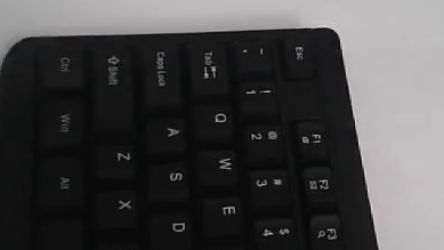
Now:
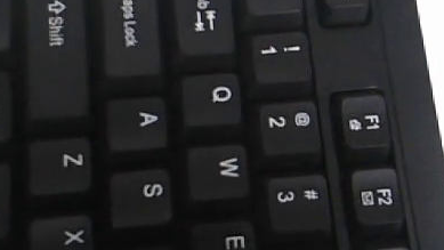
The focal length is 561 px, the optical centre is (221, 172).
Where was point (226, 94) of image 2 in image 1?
[223, 118]
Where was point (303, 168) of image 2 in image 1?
[272, 165]
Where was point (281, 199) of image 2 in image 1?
[258, 184]
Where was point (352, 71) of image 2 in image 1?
[303, 107]
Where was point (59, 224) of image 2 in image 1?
[115, 196]
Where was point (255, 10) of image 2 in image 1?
[242, 67]
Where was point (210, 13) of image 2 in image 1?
[213, 67]
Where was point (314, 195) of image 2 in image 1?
[279, 182]
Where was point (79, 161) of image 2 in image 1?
[128, 157]
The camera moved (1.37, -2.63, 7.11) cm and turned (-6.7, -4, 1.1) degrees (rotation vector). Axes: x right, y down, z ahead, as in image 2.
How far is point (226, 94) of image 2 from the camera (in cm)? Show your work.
In image 1: (223, 118)
Lens distortion: small
Corrected for the turn = (223, 118) rotated by (6.7, 4, -1.1) degrees = (261, 50)
Shift in y = 50 − 94 = -44 px
Pixels from centre = 50 − 172 = -122 px
Depth = (focal length × move down − pixels from centre × move ahead) / shift = (561 × (-2.63) − (-122) × 7.11) / (-44) = (-1475.43 − (-867.42)) / (-44) = -608.01 / (-44) = 13.8 cm
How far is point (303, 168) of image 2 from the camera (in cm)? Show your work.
In image 1: (272, 165)
Lens distortion: small
Corrected for the turn = (272, 165) rotated by (6.7, 4, -1.1) degrees = (312, 97)
Shift in y = 97 − 168 = -71 px
Pixels from centre = 97 − 172 = -75 px
Depth = (focal length × move down − pixels from centre × move ahead) / shift = (561 × (-2.63) − (-75) × 7.11) / (-71) = (-1475.43 − (-533.25)) / (-71) = -942.18 / (-71) = 13.3 cm
